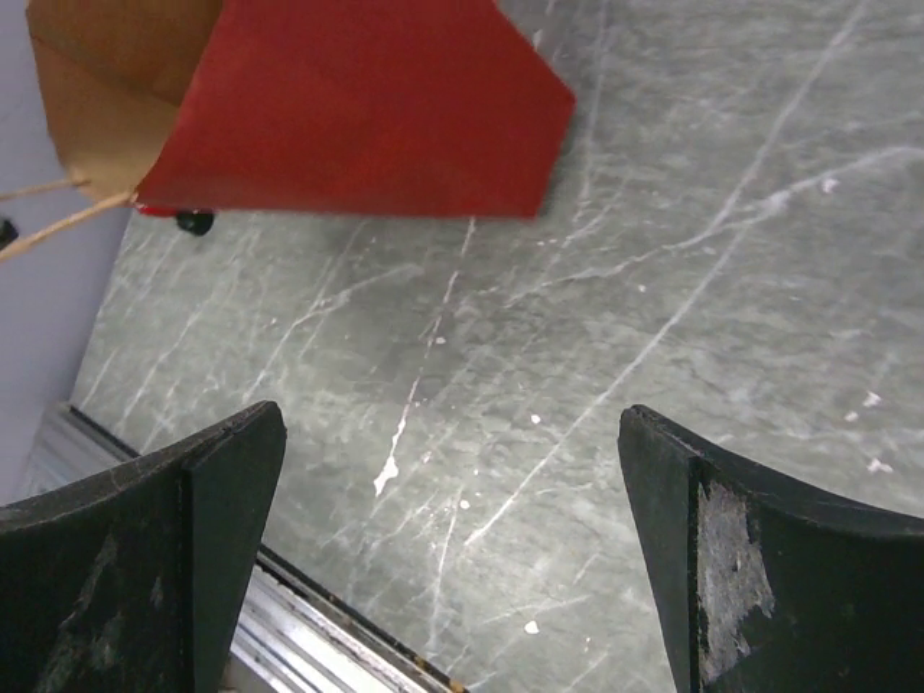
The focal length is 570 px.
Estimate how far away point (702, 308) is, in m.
0.41
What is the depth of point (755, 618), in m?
0.08
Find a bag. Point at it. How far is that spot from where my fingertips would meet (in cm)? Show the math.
Where the fingertips would meet: at (461, 406), depth ≈ 14.9 cm
Bag: at (361, 107), depth ≈ 30.0 cm
Ahead = object depth - fingertip depth = 30.0 - 14.9 = 15.1 cm
Right of the fingertips ≈ -5.6 cm
Down from the fingertips ≈ -14.1 cm
Total distance = √(ahead² + right² + down²) = √(15.1² + (-5.6)² + (-14.1)²) = 21.4 cm
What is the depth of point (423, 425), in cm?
50.1
